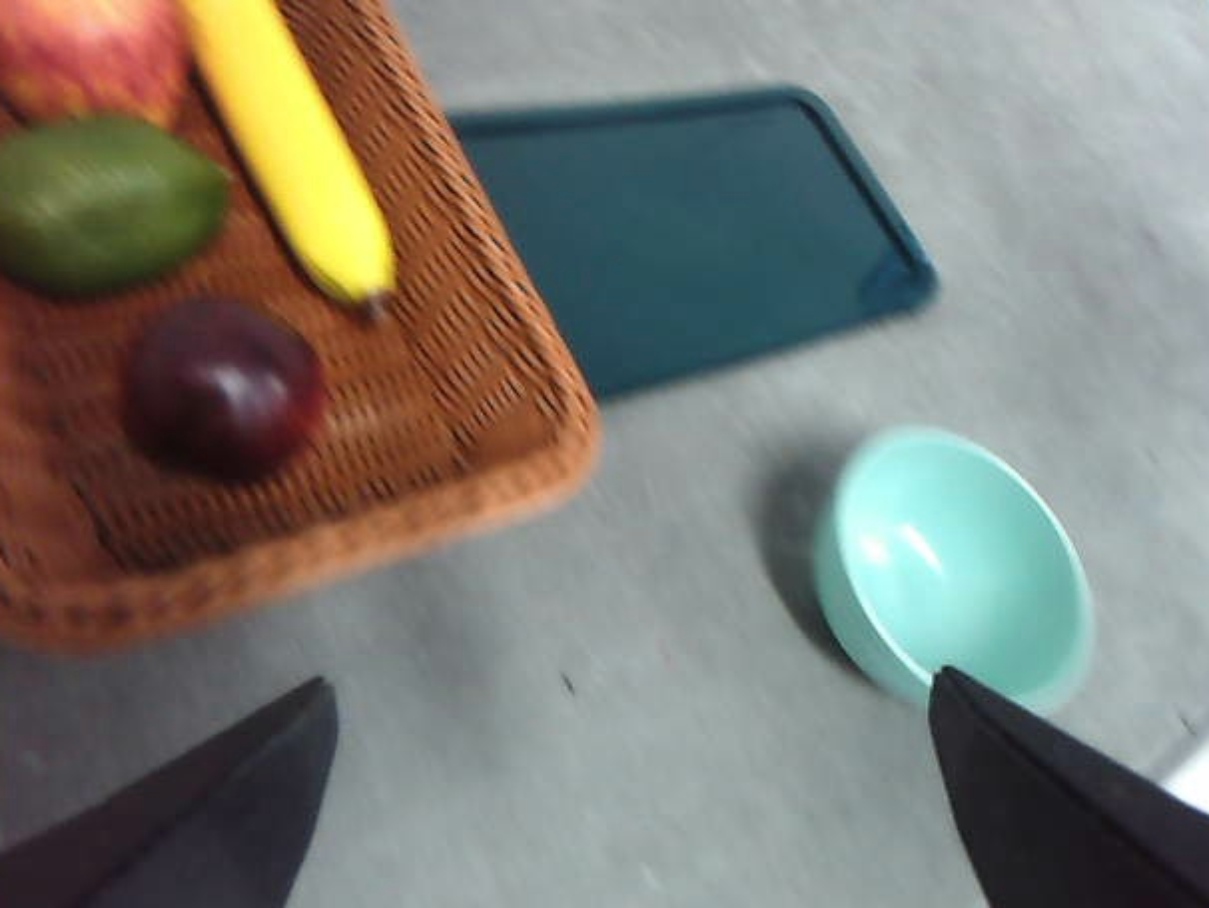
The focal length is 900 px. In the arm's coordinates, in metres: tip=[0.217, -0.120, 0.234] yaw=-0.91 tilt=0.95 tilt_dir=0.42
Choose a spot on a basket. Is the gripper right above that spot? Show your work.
Basket: pixel (485, 360)
Going straight down, the gripper lands at: (434, 903)
Offset right in the image ≈ -0.008 m (measured in the arm's xy plane; from this camera angle, the point appears right of the landing spot)
Offset up in the image ≈ 0.184 m
Image right, in the arm's axes = (cos(yaw), sin(yaw)) = (cos(-0.91), sin(-0.91)) = (0.614, -0.790)
Image up, in the arm's axes = (-sin(yaw), cos(yaw)) = (0.790, 0.614)
Move = offset right * image right + offset up * image up = -0.008 * (0.614, -0.790) + 0.184 * (0.790, 0.614) = (0.140, 0.119) m
Goal = tip + move = (0.217, -0.120) + (0.140, 0.119) = (0.357, -0.001) m
Length of the move = sqrt(0.140^2 + 0.119^2) = 0.184 m
Lined up (within 0.02 m)? 0.184 >= 0.02, so no
